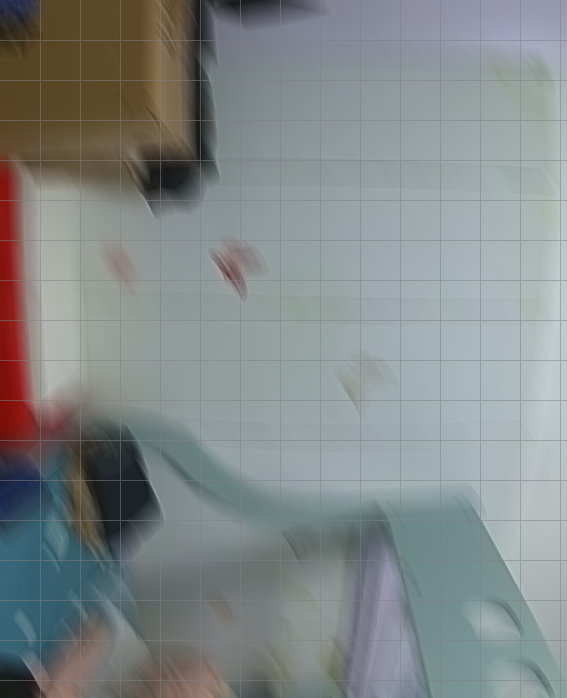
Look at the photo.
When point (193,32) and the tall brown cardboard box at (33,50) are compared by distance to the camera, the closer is the tall brown cardboard box at (33,50).
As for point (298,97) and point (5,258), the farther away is point (298,97).
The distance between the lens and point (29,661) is 122 cm.
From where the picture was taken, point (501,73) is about 149 cm away.
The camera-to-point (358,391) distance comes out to 173 cm.
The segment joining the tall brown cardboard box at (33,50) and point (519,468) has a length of 185 cm.
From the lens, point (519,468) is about 179 cm away.
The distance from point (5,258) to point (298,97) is 94 cm.
